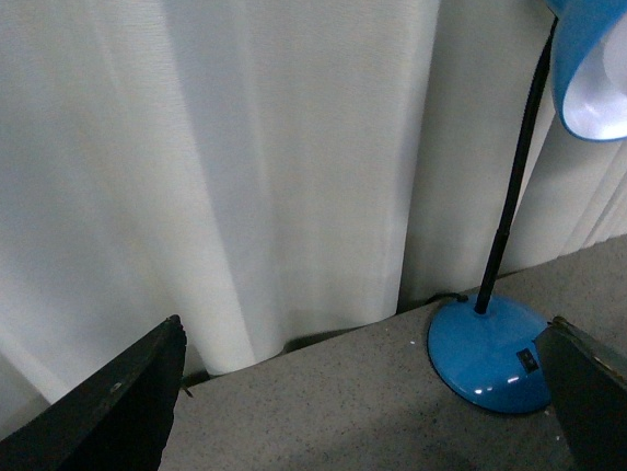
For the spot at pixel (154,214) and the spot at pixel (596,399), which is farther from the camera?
It's the spot at pixel (154,214).
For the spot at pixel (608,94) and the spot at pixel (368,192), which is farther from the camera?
It's the spot at pixel (368,192).
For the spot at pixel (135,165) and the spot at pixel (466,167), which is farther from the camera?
It's the spot at pixel (466,167).
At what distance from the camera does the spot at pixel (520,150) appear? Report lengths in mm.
The depth is 339 millimeters.
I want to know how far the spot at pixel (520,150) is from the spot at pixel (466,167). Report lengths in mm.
Best guess: 72 millimeters.
